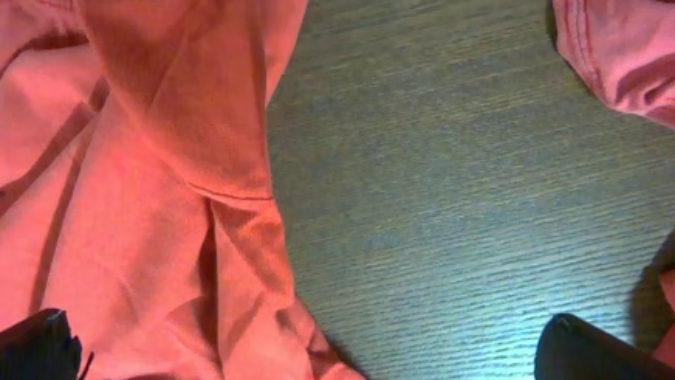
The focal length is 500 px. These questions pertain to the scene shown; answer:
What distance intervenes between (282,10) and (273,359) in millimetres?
147

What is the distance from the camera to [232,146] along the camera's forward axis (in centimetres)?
18.9

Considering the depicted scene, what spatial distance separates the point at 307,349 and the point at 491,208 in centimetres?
10.2

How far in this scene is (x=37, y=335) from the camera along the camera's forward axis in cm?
8.2

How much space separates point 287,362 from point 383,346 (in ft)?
0.144

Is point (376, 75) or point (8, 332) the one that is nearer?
point (8, 332)

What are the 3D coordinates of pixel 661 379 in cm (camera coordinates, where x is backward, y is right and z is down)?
(-7.1, 4.3, 2.5)

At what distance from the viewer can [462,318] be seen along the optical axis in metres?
0.232

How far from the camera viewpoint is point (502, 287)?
0.231m

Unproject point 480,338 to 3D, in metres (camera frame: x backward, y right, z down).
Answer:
(-0.233, 0.063, 0.066)

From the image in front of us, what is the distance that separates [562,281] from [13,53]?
10.16 inches

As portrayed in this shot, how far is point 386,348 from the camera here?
0.232 m

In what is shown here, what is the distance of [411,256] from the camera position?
0.227 meters

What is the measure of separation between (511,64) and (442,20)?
0.117 ft

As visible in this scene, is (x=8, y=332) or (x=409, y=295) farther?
(x=409, y=295)

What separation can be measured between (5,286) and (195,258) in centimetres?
8.6

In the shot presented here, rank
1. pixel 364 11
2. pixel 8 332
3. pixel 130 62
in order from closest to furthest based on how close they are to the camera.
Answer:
pixel 8 332 → pixel 130 62 → pixel 364 11

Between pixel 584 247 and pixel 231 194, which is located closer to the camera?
pixel 231 194

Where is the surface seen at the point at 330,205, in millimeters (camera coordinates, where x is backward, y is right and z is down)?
(-223, -3, 7)

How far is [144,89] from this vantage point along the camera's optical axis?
0.182 m

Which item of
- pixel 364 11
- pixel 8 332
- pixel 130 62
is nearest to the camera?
pixel 8 332

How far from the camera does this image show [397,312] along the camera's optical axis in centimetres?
23.0

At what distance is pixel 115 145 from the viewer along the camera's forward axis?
19.5cm
